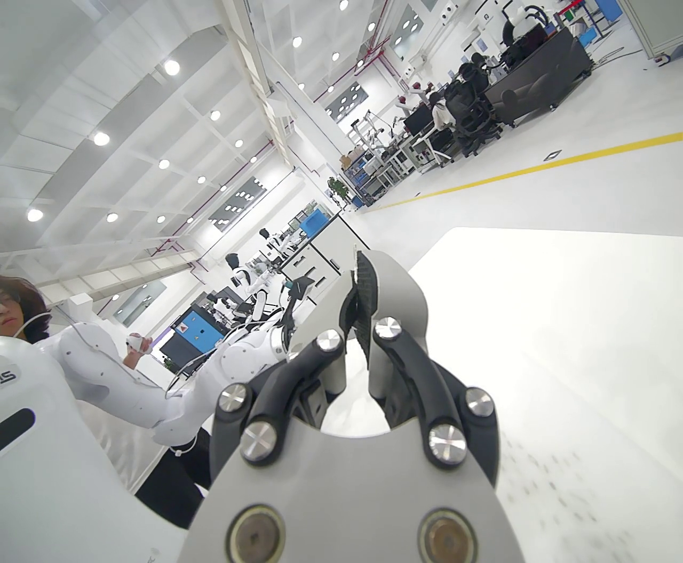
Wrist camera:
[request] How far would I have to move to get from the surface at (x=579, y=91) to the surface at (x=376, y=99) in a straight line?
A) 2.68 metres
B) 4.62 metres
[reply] B
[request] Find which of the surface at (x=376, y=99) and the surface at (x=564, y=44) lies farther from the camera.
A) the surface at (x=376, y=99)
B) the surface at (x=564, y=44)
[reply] A
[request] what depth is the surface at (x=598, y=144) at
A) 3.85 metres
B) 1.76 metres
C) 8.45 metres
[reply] B
